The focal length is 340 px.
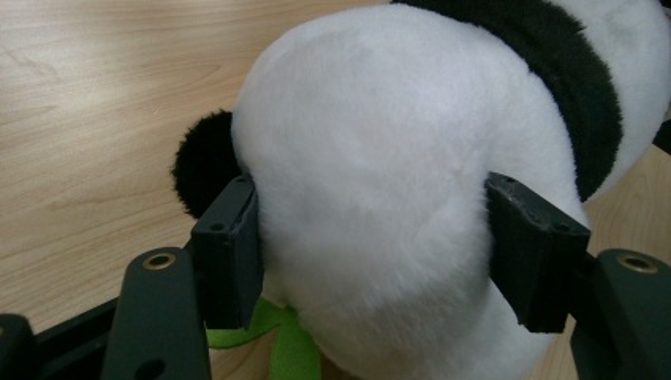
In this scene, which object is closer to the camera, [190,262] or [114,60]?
[190,262]

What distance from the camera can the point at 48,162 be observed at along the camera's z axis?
15.2cm

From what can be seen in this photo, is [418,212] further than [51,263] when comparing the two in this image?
No

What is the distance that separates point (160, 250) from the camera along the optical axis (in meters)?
0.072

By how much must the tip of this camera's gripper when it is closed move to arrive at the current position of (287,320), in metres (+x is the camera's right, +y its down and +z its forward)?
(-0.027, 0.038, 0.007)

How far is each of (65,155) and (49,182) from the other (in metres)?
0.016

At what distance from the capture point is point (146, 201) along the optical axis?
0.510ft

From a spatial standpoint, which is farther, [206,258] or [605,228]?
[605,228]

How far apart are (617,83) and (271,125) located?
12.2cm

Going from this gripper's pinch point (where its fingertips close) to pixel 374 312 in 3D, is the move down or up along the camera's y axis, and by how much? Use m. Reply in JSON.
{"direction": "down", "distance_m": 0.026}

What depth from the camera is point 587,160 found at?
101mm

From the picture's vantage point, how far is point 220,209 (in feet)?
0.257

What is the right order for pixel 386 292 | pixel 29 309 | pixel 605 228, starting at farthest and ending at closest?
pixel 605 228
pixel 29 309
pixel 386 292

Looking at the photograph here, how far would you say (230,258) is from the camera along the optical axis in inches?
2.76

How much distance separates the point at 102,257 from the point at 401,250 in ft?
0.394

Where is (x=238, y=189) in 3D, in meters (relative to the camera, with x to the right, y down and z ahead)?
(-0.025, 0.000, 0.089)

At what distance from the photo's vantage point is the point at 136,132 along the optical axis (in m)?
0.178

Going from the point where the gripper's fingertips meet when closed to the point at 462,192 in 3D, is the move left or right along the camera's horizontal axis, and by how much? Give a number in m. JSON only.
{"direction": "right", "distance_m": 0.022}

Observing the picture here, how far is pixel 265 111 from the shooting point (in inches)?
4.38

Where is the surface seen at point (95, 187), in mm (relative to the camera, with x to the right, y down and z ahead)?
(-107, -1, 152)

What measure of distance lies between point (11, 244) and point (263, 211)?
0.108 meters

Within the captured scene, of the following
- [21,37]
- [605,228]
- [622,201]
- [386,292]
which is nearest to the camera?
[386,292]

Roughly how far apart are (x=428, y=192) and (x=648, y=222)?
31.9 cm

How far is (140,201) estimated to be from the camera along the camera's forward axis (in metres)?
0.154

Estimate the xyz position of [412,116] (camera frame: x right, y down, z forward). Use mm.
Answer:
(21, -20, 95)

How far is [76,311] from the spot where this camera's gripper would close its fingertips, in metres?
0.108

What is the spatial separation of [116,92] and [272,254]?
6.32 inches
